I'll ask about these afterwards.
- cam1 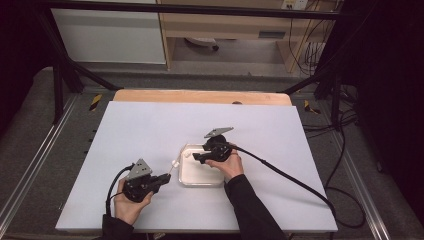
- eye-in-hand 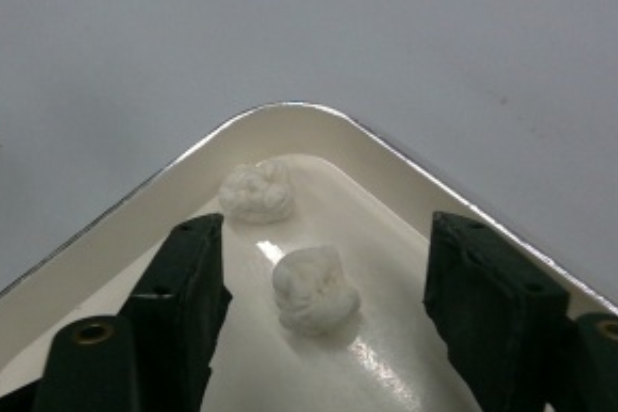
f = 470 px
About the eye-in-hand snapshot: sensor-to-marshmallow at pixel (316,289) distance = 11.3 cm
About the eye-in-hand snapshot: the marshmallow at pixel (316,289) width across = 1.9 cm
